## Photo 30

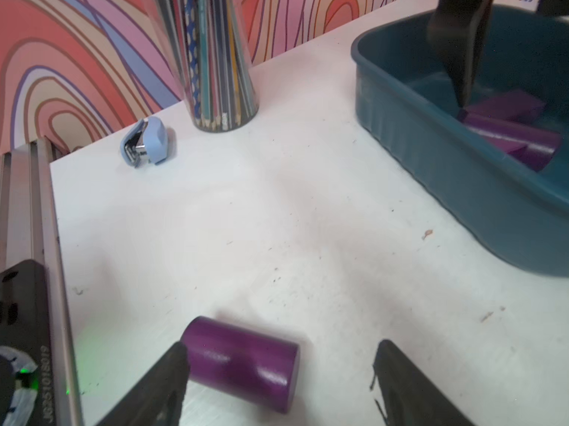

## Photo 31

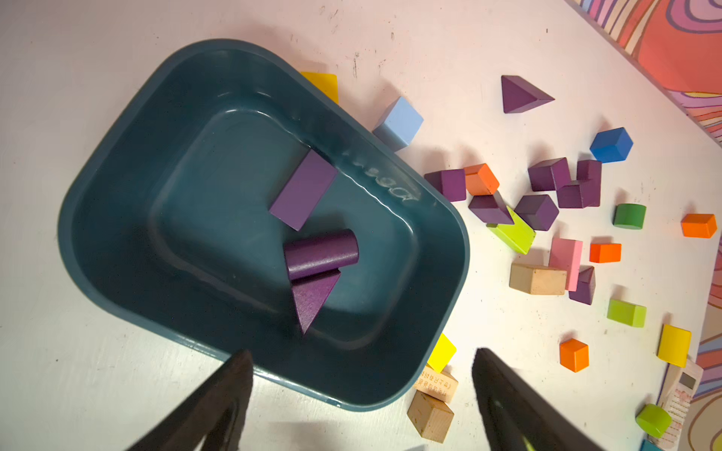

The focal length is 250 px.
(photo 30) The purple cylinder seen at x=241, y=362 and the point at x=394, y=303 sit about 9.9 centimeters from each other.
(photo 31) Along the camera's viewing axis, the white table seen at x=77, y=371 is 17.9 centimeters out.
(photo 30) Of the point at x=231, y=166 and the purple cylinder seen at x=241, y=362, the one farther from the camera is the point at x=231, y=166.
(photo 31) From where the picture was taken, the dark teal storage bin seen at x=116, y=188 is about 14.6 centimeters away.
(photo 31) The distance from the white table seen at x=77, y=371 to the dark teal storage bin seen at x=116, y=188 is 13.7 centimeters.
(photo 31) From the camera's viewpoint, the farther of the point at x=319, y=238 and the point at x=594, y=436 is the point at x=594, y=436.
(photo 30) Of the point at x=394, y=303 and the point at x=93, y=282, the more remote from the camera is the point at x=93, y=282.
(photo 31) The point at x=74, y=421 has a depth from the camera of 18.0 centimeters.
